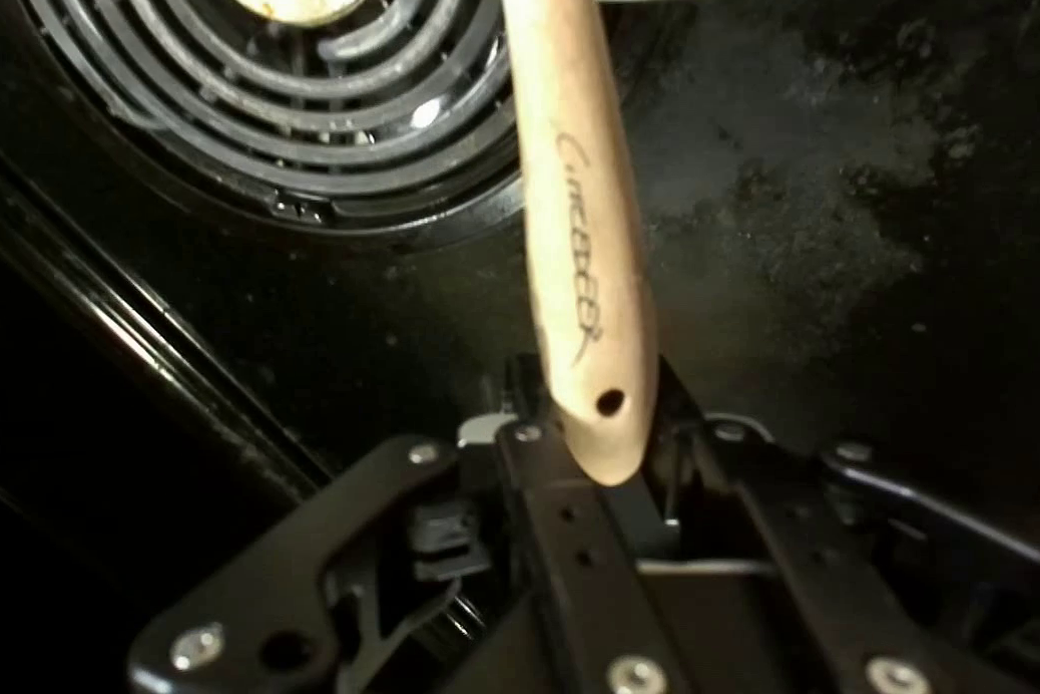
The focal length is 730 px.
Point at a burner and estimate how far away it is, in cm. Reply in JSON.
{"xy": [323, 108], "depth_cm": 25.6}
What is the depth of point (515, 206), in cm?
27.1
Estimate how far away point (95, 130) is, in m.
0.279
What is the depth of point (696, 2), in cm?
22.7
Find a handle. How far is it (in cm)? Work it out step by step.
Position in the image: (590, 291)
Edge pixels: (526, 233), (639, 217)
Apparent size = √((639 − 526)² + (233 − 217)²) = 114 px
Physical size ≈ 2.1 cm
Depth = focal length × physical size / apparent size = 730 × 2.1 / 114 = 13.4 cm
